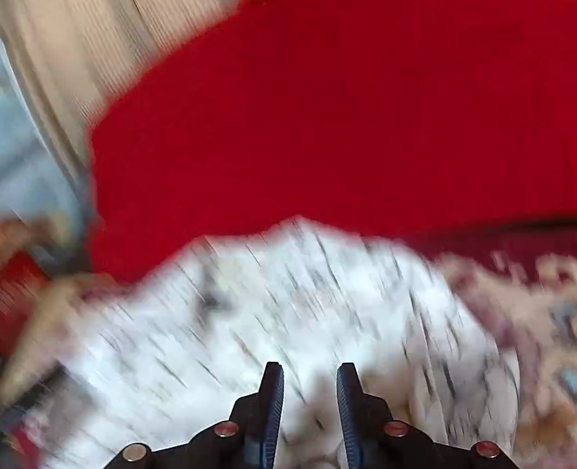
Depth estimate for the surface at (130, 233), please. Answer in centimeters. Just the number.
65.5
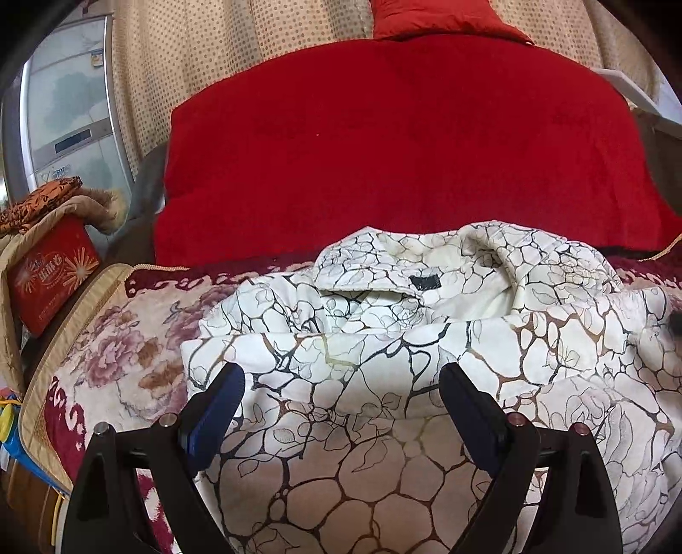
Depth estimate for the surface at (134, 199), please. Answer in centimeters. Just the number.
70.2
